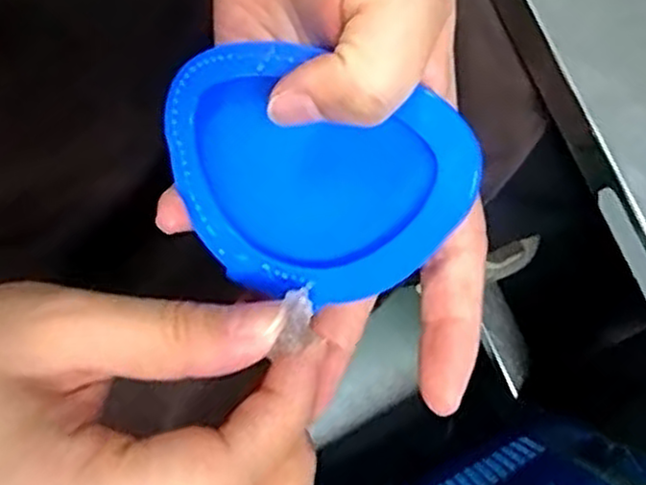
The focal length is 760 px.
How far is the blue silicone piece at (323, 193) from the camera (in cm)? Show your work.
Endpoints: (170, 171), (482, 171)
Actual size: about 8.9 cm
Size in pixels = 482 - 170 = 312 px
Depth = focal length * actual size / size in pixels = 760 * 8.9 / 312 = 21.7 cm
